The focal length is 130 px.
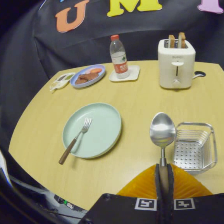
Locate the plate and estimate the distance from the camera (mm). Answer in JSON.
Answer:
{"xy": [107, 118], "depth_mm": 407}

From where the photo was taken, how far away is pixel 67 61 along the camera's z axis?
96.0cm

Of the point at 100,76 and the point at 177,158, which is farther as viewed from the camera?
the point at 100,76

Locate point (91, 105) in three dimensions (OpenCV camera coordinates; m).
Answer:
(-0.075, -0.025, 0.448)

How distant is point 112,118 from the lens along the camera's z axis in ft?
1.299

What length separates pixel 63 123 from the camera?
478mm

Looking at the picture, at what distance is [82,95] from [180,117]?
1.434 feet

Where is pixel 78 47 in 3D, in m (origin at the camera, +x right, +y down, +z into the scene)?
(-0.325, -0.548, 0.835)

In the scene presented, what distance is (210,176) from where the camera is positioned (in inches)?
6.90

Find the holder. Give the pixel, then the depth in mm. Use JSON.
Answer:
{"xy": [195, 146], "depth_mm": 243}

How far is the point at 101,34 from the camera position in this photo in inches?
28.07

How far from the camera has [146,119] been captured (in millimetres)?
364

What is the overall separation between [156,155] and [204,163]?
4.71 inches

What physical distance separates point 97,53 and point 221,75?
2.702ft

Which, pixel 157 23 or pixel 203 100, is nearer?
pixel 203 100

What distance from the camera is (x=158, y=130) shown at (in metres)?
0.161

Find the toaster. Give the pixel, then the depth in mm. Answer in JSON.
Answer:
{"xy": [176, 64], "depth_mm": 320}

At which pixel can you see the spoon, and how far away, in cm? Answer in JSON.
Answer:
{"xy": [162, 130], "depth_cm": 15.8}

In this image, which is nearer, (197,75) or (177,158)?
(177,158)

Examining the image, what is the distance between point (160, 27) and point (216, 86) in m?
0.523

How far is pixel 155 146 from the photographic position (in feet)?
0.962
